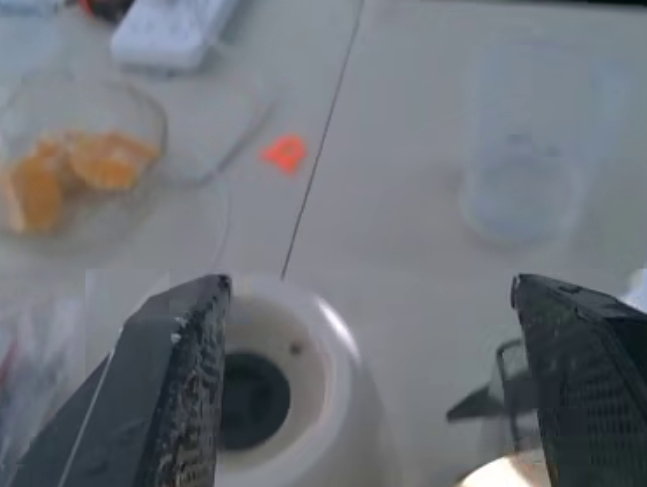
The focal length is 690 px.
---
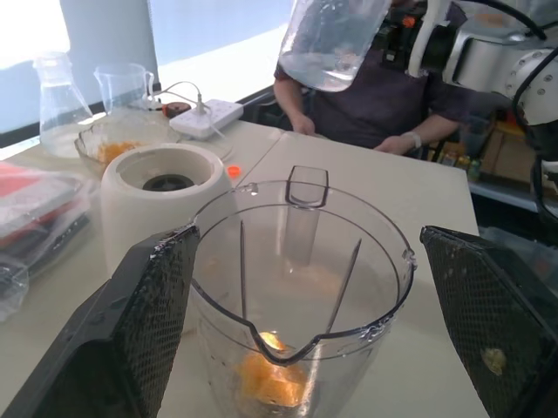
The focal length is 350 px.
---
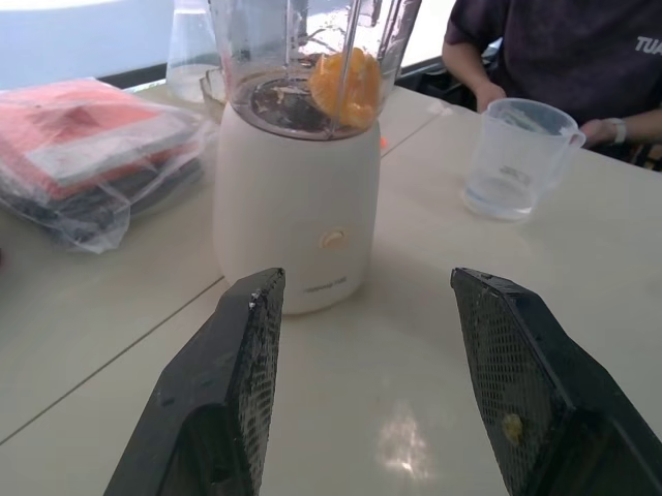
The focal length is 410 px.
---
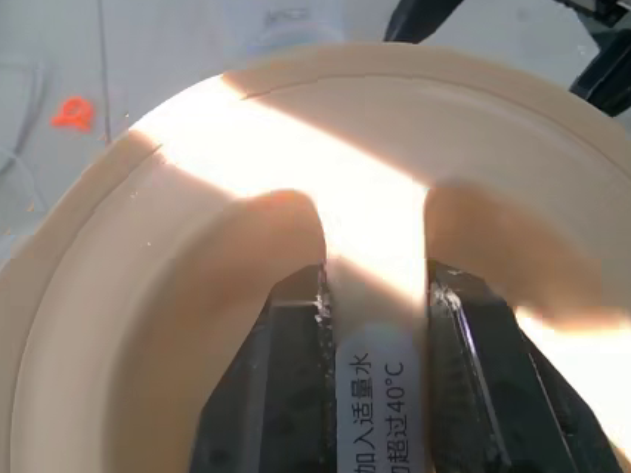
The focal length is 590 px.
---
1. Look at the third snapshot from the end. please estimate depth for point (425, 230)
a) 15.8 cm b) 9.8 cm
b)
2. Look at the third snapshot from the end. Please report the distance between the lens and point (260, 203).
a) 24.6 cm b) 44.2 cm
a)
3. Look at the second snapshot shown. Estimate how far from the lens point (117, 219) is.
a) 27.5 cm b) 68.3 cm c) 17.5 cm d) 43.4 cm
a)
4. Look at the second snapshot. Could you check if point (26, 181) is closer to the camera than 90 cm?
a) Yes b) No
a)
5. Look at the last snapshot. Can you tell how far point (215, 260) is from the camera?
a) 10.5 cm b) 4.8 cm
a)
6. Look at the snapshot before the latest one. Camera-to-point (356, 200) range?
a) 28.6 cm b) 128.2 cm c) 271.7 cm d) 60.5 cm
a)
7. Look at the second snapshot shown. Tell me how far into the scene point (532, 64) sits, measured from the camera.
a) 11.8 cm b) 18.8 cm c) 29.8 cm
c)
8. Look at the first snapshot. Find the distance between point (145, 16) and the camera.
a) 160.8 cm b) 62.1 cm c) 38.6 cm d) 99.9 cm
b)
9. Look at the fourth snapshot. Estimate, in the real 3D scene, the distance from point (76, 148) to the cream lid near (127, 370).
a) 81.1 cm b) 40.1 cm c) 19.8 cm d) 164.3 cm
b)
